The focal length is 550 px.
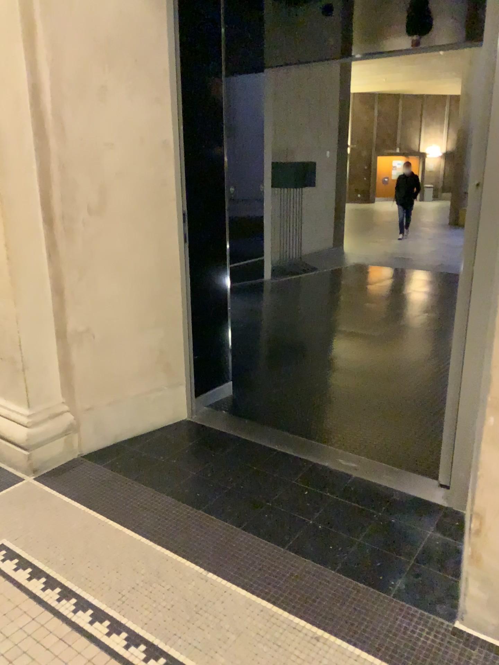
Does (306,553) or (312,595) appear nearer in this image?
(312,595)

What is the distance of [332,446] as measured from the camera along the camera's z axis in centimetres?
273

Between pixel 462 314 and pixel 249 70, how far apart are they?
1.73 meters

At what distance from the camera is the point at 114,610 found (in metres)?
1.71

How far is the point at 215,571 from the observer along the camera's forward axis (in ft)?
6.17

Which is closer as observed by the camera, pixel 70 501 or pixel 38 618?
pixel 38 618

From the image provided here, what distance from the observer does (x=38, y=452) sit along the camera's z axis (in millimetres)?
2527

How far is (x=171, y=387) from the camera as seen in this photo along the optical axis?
2.93 m

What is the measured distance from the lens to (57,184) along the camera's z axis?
7.62ft

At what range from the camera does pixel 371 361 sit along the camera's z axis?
3857mm

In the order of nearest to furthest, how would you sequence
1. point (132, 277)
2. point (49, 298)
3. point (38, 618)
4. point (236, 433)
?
point (38, 618)
point (49, 298)
point (132, 277)
point (236, 433)

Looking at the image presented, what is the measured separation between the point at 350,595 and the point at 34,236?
184cm

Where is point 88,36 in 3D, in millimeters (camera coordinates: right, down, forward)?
(-660, -1191, 2270)

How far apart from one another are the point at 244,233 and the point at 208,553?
6.05 ft

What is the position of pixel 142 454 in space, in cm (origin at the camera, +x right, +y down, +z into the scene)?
(-51, 62, 266)

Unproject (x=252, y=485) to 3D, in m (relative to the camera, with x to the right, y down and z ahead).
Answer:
(0.02, 0.70, 2.39)

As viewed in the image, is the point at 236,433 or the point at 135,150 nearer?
the point at 135,150

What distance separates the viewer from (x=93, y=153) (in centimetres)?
239

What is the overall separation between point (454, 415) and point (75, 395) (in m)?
1.69

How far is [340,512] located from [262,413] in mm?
1004

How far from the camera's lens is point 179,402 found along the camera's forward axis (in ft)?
9.79

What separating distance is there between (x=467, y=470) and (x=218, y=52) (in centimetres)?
231

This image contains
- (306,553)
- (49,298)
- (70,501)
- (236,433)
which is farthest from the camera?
(236,433)
